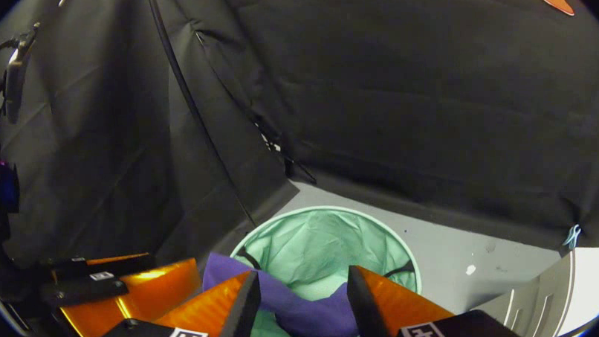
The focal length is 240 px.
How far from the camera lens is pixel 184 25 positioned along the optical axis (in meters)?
0.74

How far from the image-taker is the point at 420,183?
2.880 ft

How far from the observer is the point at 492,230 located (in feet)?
2.48

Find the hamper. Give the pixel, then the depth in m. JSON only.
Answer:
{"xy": [331, 239], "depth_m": 0.580}

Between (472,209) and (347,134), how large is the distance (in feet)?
2.15

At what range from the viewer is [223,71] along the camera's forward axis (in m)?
0.92

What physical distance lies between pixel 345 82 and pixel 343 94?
5.0cm

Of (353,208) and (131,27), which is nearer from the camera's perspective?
(131,27)

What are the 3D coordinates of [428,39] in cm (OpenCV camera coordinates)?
(33.7, -38.5, 46.6)

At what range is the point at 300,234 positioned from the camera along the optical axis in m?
0.55

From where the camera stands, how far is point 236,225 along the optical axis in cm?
115.2

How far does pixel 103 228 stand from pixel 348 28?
43.94 inches

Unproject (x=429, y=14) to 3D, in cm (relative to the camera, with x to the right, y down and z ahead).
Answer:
(32.9, -44.0, 40.7)

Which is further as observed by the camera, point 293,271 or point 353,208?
point 353,208

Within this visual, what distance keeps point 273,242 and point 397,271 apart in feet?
0.96

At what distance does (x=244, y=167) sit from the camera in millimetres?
1110

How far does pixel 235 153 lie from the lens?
3.491 feet

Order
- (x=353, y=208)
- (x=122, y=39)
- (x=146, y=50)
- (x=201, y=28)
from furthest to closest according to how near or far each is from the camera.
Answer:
(x=353, y=208)
(x=201, y=28)
(x=146, y=50)
(x=122, y=39)
